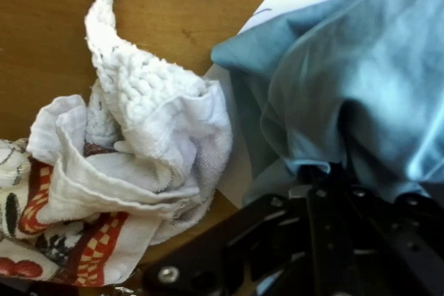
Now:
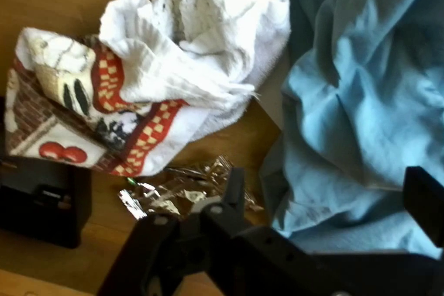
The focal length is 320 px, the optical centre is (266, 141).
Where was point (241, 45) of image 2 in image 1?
[155, 154]
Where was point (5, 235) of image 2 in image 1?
out of view
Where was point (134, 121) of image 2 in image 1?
[79, 232]
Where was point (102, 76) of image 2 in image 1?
[41, 186]
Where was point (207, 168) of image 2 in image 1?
hidden
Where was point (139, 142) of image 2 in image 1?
[83, 258]
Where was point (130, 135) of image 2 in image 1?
[73, 250]
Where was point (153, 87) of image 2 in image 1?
[64, 208]
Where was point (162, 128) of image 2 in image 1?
[108, 239]
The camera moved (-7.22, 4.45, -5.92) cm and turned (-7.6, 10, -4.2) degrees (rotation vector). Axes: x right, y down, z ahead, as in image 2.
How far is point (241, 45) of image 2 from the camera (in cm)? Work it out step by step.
Same point in image 1: (155, 154)
Lens distortion: small
Without the rotation = (155, 154) rotated by (7.6, -10, 4.2) degrees = (88, 100)
Shift in x = 88 − 241 = -153 px
Pixels from centre = 88 − 266 = -178 px
Depth = (focal length × move right − pixels from centre × move ahead) ÷ shift = (320 × (-7.22) − (-178) × (-5.92)) ÷ (-153) = (-2310.4 − 1053.76) ÷ (-153) = -3364.16 ÷ (-153) = 22.0 cm
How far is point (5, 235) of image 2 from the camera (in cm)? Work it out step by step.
Same point in image 1: out of view, so can't triangulate
Depth by eye ≈ 45.4 cm
